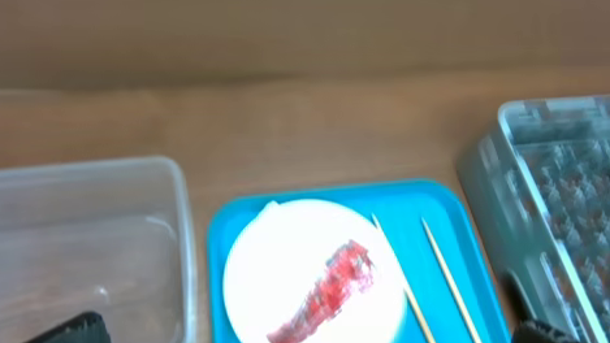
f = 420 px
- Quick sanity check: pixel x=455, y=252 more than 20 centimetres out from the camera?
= Yes
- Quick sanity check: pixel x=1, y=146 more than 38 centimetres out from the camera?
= Yes
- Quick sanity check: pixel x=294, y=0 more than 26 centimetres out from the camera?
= Yes
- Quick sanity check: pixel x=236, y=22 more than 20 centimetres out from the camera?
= Yes
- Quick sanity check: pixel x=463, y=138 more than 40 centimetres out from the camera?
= Yes
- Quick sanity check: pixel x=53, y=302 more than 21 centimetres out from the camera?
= Yes
